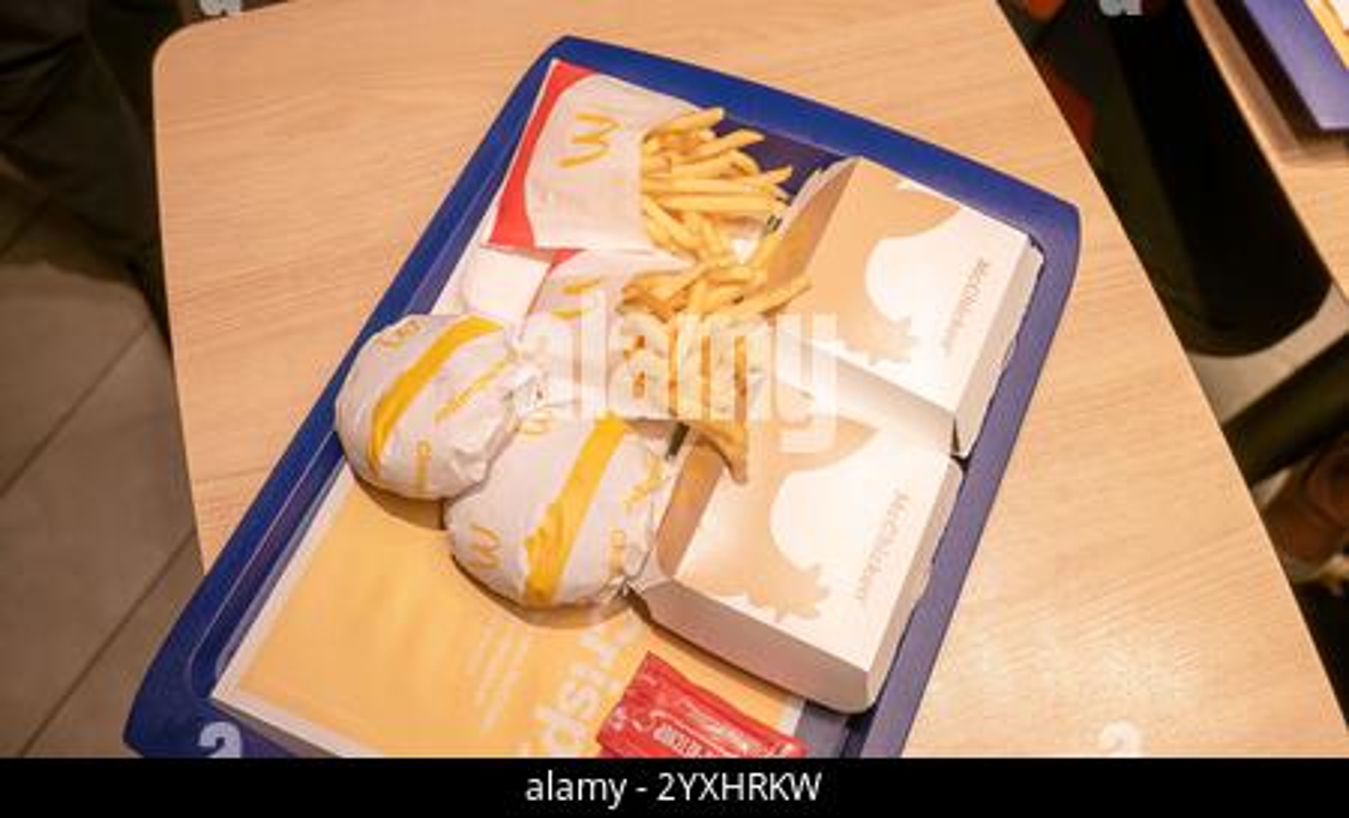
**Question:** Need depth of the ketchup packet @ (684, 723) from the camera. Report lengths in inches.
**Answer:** 31.8 in

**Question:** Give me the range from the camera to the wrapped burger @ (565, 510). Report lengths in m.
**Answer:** 0.779 m

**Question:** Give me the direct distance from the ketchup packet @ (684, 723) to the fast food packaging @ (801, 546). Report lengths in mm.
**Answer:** 101 mm

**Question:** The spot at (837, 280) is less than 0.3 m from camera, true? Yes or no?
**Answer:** no

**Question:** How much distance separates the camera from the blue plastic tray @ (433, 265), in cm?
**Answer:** 89.4 cm

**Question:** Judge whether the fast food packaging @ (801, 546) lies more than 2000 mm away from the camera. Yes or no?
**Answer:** no

